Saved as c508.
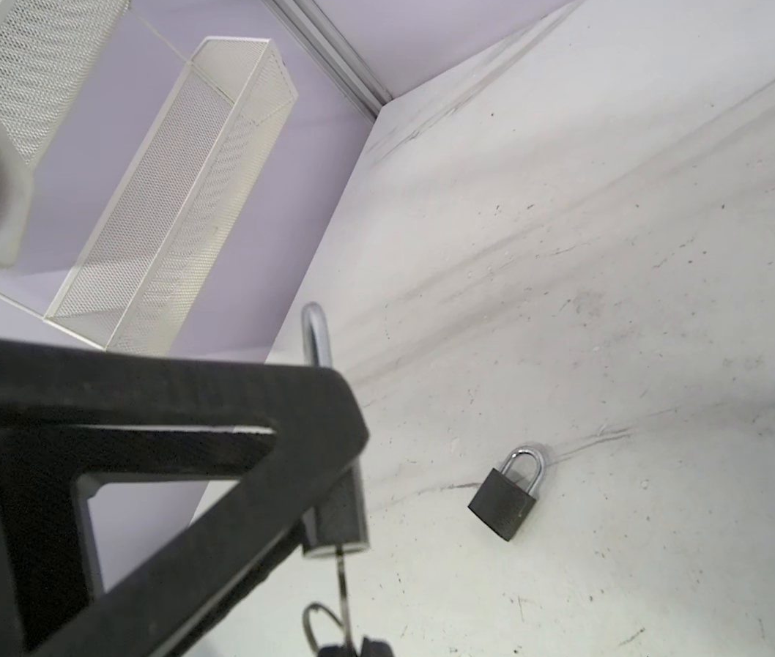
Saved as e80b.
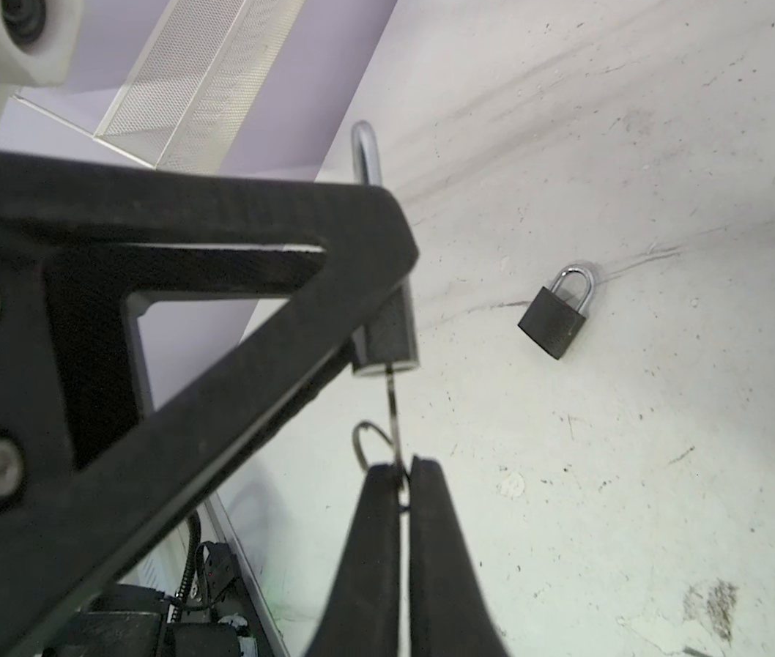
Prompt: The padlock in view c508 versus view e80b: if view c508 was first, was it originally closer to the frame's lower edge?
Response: Yes.

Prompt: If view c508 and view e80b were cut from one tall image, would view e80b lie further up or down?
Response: Down.

